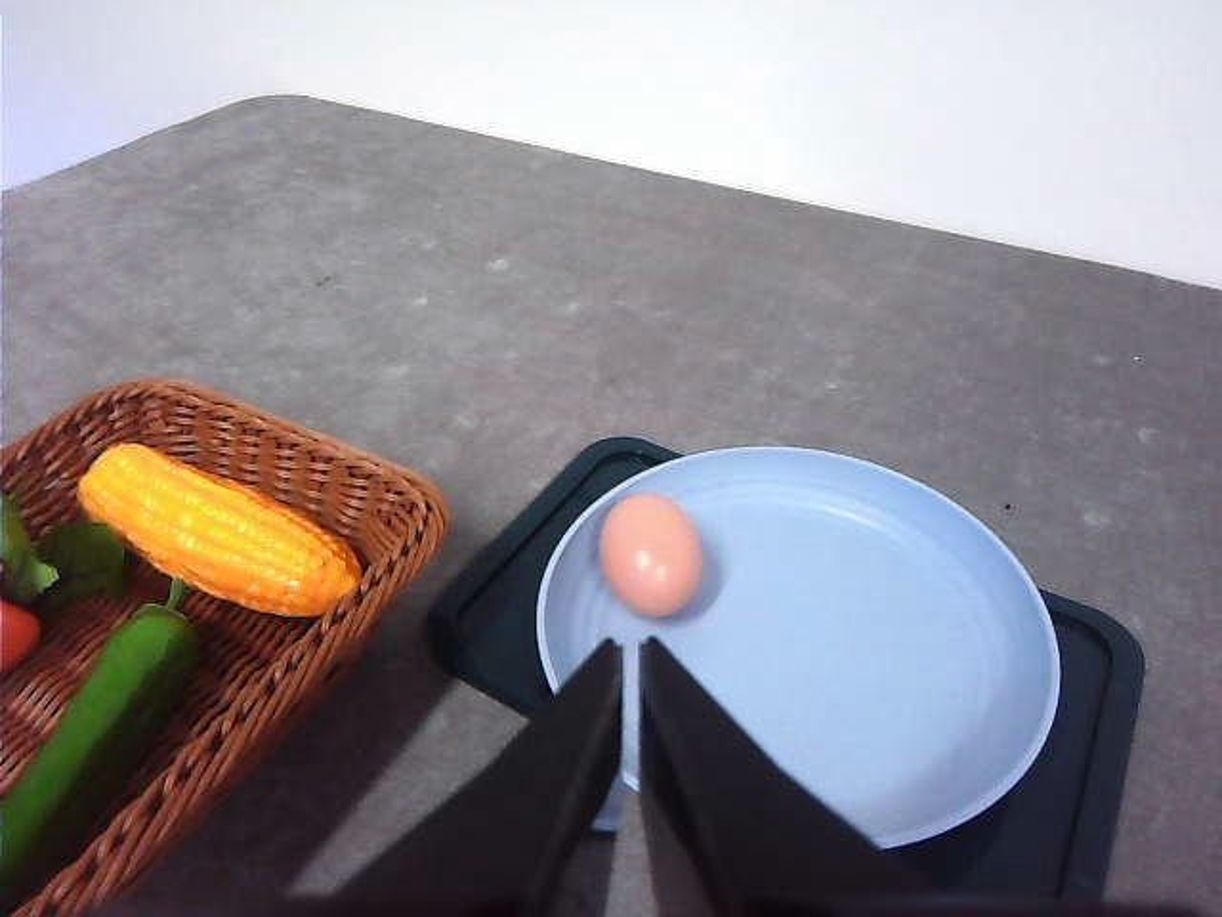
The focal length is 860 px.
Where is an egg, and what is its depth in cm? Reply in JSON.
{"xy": [652, 558], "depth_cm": 34.8}
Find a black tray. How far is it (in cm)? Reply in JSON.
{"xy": [1041, 841], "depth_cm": 30.0}
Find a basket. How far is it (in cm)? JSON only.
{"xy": [210, 749], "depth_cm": 26.4}
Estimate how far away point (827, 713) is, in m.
0.335
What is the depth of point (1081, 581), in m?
0.396
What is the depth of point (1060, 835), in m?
0.301
